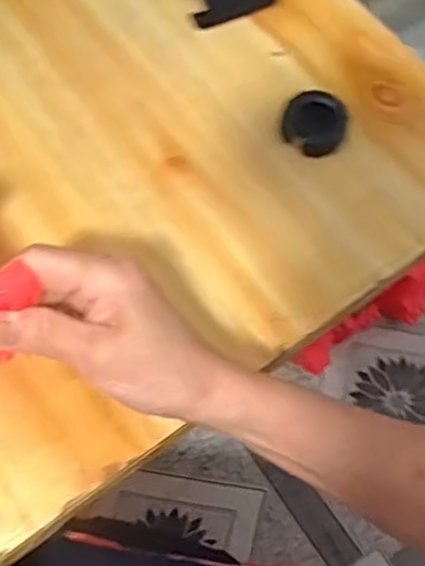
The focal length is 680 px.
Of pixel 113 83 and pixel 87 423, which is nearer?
pixel 87 423

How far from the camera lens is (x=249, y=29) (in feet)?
1.750

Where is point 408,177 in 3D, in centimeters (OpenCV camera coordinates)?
(13.2, -7.0, 48.4)

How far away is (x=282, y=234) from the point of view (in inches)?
17.97

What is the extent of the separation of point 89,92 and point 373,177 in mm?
210

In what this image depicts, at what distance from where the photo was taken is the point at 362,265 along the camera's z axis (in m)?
0.455

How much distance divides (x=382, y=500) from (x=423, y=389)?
0.686 m

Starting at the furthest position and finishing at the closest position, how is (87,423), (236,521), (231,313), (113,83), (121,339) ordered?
1. (236,521)
2. (113,83)
3. (231,313)
4. (87,423)
5. (121,339)

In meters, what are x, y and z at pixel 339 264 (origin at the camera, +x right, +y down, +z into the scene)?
(0.082, -0.010, 0.453)

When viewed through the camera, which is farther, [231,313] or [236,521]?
[236,521]

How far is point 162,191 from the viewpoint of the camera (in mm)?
465

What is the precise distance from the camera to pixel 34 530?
361 mm

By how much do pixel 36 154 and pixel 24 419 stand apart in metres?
0.188

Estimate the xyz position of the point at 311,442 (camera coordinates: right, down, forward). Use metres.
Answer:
(0.049, 0.081, 0.337)

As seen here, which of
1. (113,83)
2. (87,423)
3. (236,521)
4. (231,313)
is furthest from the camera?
(236,521)

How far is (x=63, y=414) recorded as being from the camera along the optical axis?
0.391m

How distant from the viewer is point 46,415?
390 millimetres

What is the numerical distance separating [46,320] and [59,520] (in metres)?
0.131

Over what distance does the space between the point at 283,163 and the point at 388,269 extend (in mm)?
102

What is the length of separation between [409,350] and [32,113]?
712 mm

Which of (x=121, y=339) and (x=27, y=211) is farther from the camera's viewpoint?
(x=27, y=211)

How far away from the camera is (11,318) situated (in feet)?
0.999

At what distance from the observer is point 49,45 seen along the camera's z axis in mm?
517
